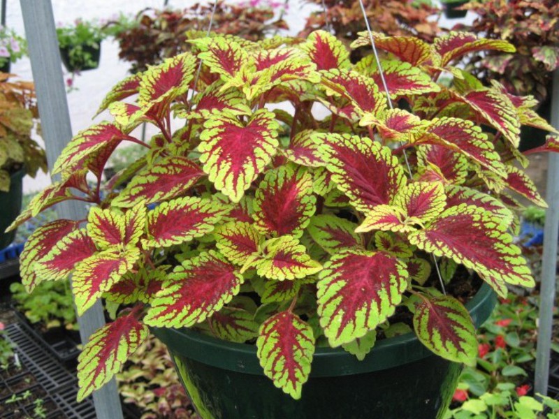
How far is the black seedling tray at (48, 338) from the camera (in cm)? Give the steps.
Edges: (14, 310), (75, 360)
Actual span: about 29.3 cm
Apparent span = sqrt((75 - 14)^2 + (360 - 310)^2) = 79 px
Focal length: about 580 px
Distance = focal length * actual span / apparent span = 580 * 29.3 / 79 = 215.1 cm
